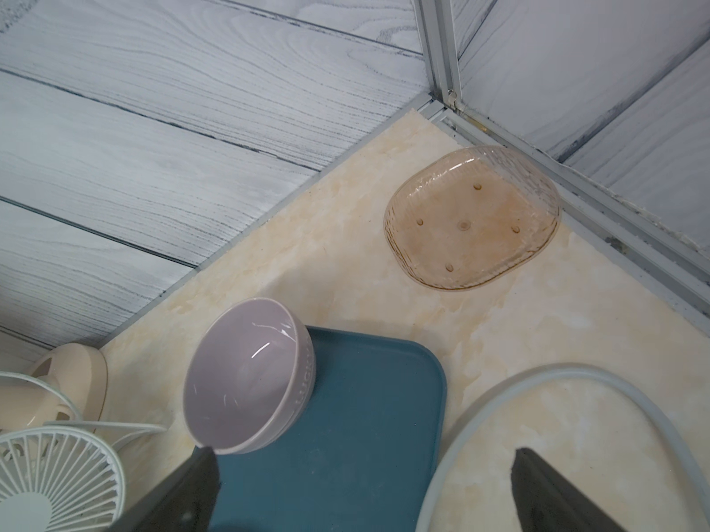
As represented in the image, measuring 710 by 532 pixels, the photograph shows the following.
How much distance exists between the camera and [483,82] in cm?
37.7

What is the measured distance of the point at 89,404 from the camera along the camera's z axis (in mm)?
365

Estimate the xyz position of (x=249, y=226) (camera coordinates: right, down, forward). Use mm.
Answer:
(-153, -53, 444)

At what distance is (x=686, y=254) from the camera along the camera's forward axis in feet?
0.783

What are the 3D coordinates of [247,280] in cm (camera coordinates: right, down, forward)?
(-13.3, 1.8, 37.9)

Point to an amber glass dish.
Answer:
(471,221)

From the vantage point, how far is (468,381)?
221 millimetres

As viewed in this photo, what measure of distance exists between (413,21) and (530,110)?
0.174 meters

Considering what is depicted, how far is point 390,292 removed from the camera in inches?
11.22

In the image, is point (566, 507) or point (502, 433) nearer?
point (566, 507)

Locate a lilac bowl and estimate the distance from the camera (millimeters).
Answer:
(246,373), 278 millimeters

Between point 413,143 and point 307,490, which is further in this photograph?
point 413,143

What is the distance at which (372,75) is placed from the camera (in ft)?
1.270

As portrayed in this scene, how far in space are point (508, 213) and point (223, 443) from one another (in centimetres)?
29.5

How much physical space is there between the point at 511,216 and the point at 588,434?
168 mm

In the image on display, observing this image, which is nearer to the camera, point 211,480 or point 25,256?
point 211,480

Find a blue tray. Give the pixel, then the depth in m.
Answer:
(360, 413), 0.238 m

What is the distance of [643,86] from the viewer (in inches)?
8.74

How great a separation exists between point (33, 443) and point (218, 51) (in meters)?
0.363

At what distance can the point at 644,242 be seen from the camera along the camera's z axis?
0.250 meters
